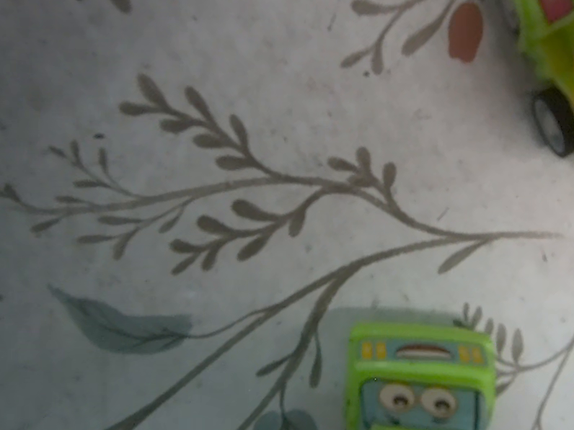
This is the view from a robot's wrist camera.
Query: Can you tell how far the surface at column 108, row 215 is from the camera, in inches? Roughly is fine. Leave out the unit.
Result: 4
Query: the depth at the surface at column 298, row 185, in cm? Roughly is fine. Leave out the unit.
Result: 10
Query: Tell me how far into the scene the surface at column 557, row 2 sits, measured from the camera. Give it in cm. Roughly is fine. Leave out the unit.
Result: 7
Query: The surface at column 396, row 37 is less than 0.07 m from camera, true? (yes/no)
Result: No
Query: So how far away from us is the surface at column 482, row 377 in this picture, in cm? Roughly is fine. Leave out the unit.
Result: 9
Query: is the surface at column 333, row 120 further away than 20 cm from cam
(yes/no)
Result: No
